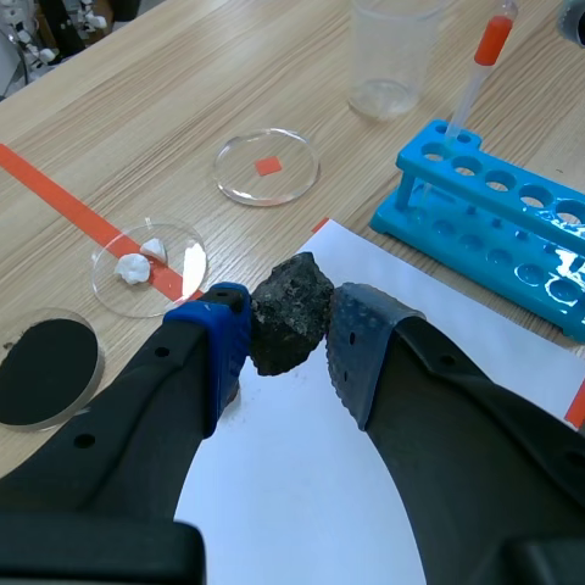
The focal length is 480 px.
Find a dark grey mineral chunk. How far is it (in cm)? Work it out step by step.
Pixel: (293, 301)
Opposite edges: (253, 312), (329, 315)
Size in pixels = sqrt((329 - 253)^2 + (315 - 312)^2) = 76 px
Real size: about 2.3 cm
Distance from the camera = focal length * real size / size in pixels = 480 * 2.3 / 76 = 14.5 cm
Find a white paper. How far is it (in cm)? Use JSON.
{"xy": [293, 500], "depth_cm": 26.4}
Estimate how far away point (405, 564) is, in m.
0.242
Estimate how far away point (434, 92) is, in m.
0.440
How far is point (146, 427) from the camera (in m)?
0.083
